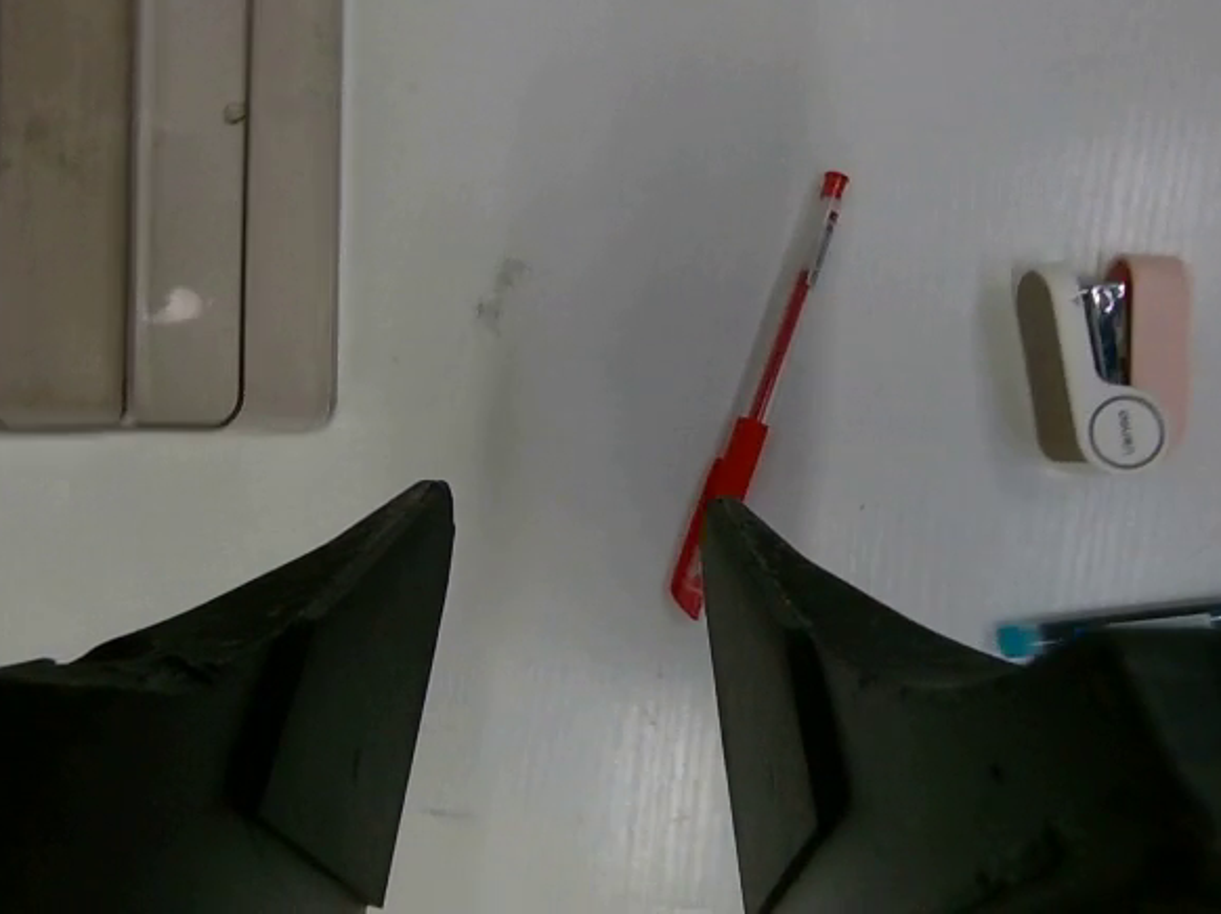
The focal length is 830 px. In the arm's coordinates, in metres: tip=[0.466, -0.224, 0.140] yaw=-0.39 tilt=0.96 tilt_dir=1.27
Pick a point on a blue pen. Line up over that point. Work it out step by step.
Blue pen: at (1022, 640)
Going straight down, the gripper lands at: (636, 495)
Offset right in the image: about 0.120 m
Offset up in the image: about -0.044 m
Image right, in the arm's axes = (cos(yaw), sin(yaw)) = (cos(-0.39), sin(-0.39)) = (0.925, -0.380)
Image up, in the arm's axes = (-sin(yaw), cos(yaw)) = (0.380, 0.925)
Move = offset right * image right + offset up * image up = 0.120 * (0.925, -0.380) + (-0.044) * (0.380, 0.925) = (0.094, -0.086) m
Target = tip + move = (0.466, -0.224) + (0.094, -0.086) = (0.560, -0.310) m
Length of the move = sqrt(0.094^2 + (-0.086)^2) = 0.127 m
Lined up already (within 0.02 m)? 0.127 >= 0.02, so no
